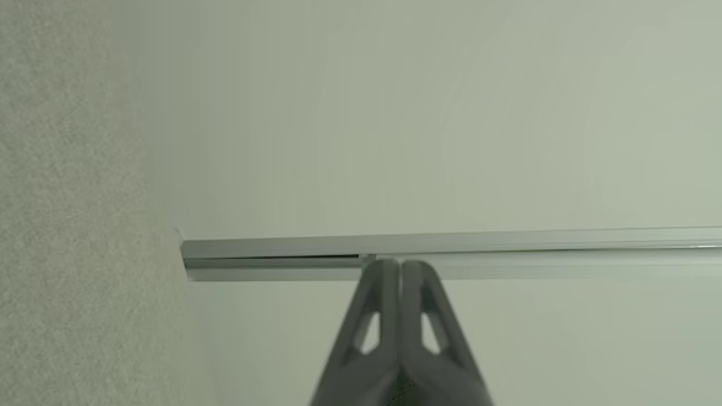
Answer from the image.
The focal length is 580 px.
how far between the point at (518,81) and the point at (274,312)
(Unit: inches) 17.4 in.
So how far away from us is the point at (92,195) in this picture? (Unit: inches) 12.3 in.
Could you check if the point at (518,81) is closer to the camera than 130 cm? Yes.
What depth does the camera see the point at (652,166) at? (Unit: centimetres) 69.4 cm.
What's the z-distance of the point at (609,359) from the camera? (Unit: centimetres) 81.0 cm.
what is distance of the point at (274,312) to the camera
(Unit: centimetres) 81.3 cm.
